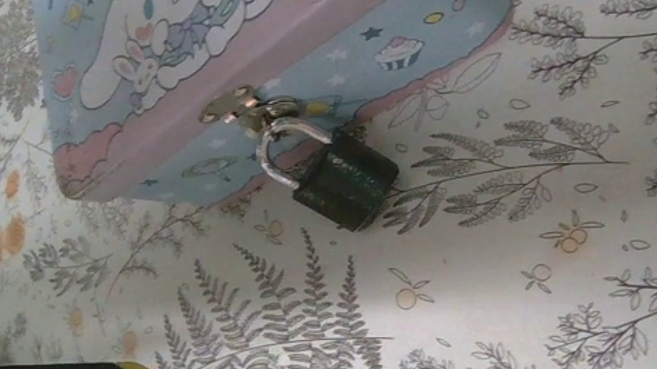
How much is the width of the padlock at (347, 178) (cm)?
Answer: 3.1
Give me the depth of the padlock at (347, 178). Answer in cm.
Answer: 19.7
What is the maximum extent of the padlock at (347, 178) (cm)?
Answer: 5.1
